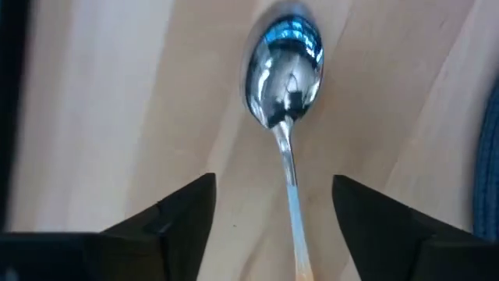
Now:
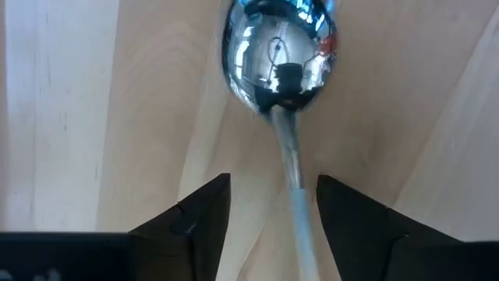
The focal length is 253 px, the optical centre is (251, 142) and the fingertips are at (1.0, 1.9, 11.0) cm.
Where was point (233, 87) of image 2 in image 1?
[253, 106]
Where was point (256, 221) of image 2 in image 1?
[259, 218]
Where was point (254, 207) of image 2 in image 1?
[258, 207]
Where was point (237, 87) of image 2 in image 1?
[257, 106]
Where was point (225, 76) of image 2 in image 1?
[246, 98]
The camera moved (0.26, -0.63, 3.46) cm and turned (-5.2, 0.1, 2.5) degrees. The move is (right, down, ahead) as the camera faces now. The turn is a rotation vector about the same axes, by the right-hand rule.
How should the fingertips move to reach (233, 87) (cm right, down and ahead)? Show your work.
In image 1: (253, 106)
Lens distortion: too large to triangulate
Estimated depth ~ 9.3 cm
Right of the camera = (x - centre x) * depth / focal length = (233 - 251) * 9.3 / 253 = -0.7 cm
Down from the camera = (y - centre y) * depth / focal length = (87 - 142) * 9.3 / 253 = -2.0 cm
Offset = (right, down, depth) - fingertips = (-0.7, -2.0, 9.3) - (1.0, 1.9, 11.0) = (-1.7, -3.9, -1.7) cm
Between the fingers? no
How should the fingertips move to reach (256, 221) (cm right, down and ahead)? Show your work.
In image 1: (259, 218)
Lens distortion: small
Corrected for the turn = (259, 218) rotated by (5.2, -0.1, -2.5) degrees = (261, 193)
Shift in y = 193 - 221 = -28 px
Pixels from centre = 193 - 142 = 51 px
Depth = (focal length * move down - pixels from centre * move ahead) / shift = (253 * (-0.63) - 51 * 3.46) / (-28) = (-159.39 - 176.46) / (-28) = -335.85 / (-28) = 12.0 cm
Right of the camera = (x - centre x) * depth / focal length = (256 - 251) * 12.0 / 253 = 0.2 cm
Down from the camera = (y - centre y) * depth / focal length = (221 - 142) * 12.0 / 253 = 3.7 cm
Offset = (right, down, depth) - fingertips = (0.2, 3.7, 12.0) - (1.0, 1.9, 11.0) = (-0.8, 1.8, 1.0) cm
Between the fingers? no
